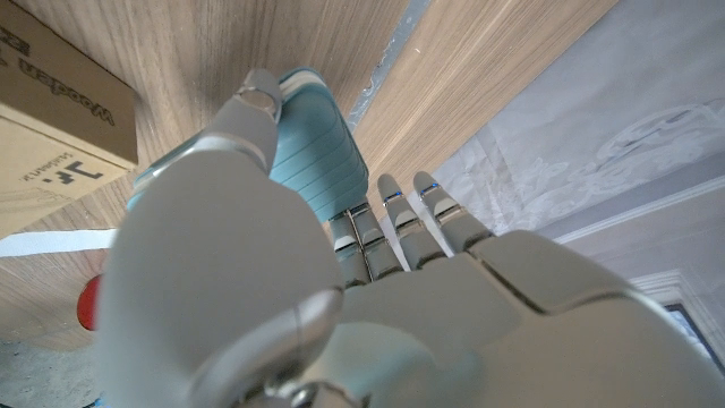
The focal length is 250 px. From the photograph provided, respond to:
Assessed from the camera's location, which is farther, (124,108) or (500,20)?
(500,20)

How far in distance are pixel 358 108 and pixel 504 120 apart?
27.0cm

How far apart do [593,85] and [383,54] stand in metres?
0.286

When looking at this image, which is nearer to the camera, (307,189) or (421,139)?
(307,189)

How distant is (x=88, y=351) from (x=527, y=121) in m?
1.140

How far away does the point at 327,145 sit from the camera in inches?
4.84

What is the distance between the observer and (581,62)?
329mm

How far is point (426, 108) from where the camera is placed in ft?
1.107

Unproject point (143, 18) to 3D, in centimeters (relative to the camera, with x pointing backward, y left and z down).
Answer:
(-15.4, 13.1, -10.8)

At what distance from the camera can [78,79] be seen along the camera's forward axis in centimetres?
14.5

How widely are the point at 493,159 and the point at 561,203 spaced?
0.120 meters

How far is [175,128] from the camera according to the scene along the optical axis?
22.4 centimetres

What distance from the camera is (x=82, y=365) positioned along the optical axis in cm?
67.0

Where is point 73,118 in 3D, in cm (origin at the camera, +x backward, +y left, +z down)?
(-13.3, 15.0, -4.5)

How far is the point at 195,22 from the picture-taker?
0.542 ft

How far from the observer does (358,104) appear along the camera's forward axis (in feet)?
0.936

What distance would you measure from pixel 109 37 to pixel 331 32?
145 millimetres

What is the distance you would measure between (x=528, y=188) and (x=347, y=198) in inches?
14.11

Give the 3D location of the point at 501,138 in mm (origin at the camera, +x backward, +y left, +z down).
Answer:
(-418, -239, -109)

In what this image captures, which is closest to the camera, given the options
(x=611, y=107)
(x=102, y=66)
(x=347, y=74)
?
(x=102, y=66)

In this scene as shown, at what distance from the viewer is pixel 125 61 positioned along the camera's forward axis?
0.555ft

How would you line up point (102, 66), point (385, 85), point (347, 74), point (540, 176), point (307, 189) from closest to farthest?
point (307, 189) → point (102, 66) → point (347, 74) → point (385, 85) → point (540, 176)

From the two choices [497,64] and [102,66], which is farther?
[497,64]
